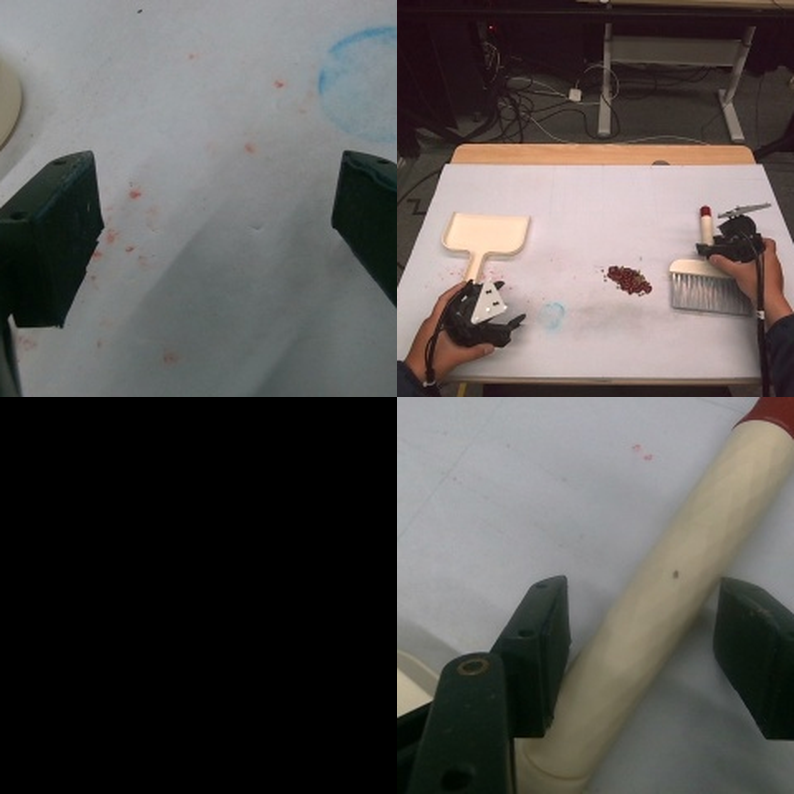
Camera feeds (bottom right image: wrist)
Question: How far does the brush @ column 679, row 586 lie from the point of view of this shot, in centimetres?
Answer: roughly 10.3 centimetres

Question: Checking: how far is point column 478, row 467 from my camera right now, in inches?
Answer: roughly 5.5 inches

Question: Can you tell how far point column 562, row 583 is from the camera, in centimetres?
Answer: roughly 9.3 centimetres

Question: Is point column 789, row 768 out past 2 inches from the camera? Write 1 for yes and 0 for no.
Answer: 1

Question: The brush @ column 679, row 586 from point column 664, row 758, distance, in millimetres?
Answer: roughly 49 millimetres

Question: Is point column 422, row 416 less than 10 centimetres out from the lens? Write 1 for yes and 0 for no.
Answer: 0

